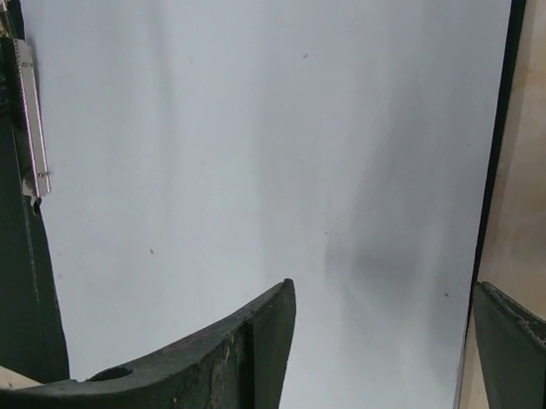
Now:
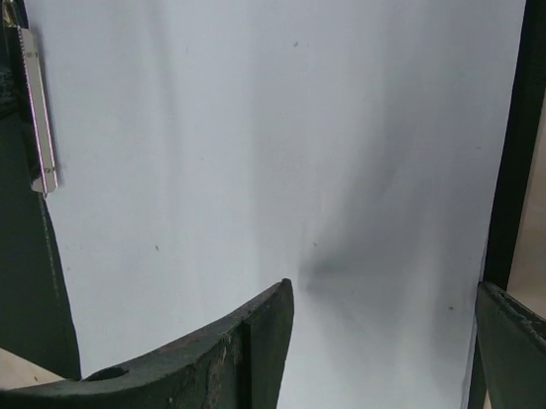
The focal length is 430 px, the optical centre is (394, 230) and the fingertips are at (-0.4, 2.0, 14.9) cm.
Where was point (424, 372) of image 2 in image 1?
[421, 360]
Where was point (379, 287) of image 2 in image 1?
[377, 278]
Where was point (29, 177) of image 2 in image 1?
[20, 182]
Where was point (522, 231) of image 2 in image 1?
[492, 231]
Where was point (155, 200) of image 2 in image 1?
[153, 201]
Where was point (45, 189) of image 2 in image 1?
[37, 194]
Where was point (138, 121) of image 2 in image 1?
[137, 126]
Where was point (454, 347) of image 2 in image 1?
[449, 333]
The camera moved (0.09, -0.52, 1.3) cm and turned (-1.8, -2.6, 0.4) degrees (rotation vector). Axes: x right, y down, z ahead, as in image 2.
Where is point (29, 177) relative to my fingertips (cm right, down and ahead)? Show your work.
Match in image 1: (20, 182)
Lens distortion: small
Without the rotation = (20, 182) rotated by (1.8, 2.6, -0.4) degrees = (51, 173)
Parallax in x = 51 - 29 = 22 px
Pixels from centre = 51 - 394 = -343 px
Depth = (focal length * move right - pixels from centre * move ahead) / parallax = (430 * 0.09 - (-343) * 1.3) / 22 = (38.7 - (-445.9)) / 22 = 484.6 / 22 = 22.0 cm
Right of the camera ~ -19.0 cm
Down from the camera ~ -2.8 cm
From the fingertips = (right, down, depth) - fingertips = (-19.0, -2.8, 22.0) - (-0.4, 2.0, 14.9) = (-18.6, -4.8, 7.1) cm
Between the fingers? no
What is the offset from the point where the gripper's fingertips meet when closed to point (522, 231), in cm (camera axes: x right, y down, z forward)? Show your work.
Match in image 1: (492, 231)
Lens distortion: small
Without the rotation = (492, 231) rotated by (1.8, 2.6, -0.4) degrees = (513, 217)
Parallax in y = 217 - 231 = -14 px
Pixels from centre = 217 - 230 = -13 px
Depth = (focal length * move down - pixels from centre * move ahead) / parallax = (430 * (-0.52) - (-13) * 1.3) / (-14) = (-223.6 - (-16.9)) / (-14) = -206.7 / (-14) = 14.8 cm
Right of the camera = (x - centre x) * depth / focal length = (522 - 394) * 14.8 / 430 = 4.4 cm
Down from the camera = (y - centre y) * depth / focal length = (231 - 230) * 14.8 / 430 = 0.0 cm
From the fingertips = (right, down, depth) - fingertips = (4.4, 0.0, 14.8) - (-0.4, 2.0, 14.9) = (4.8, -2.0, -0.1) cm
Between the fingers? maybe
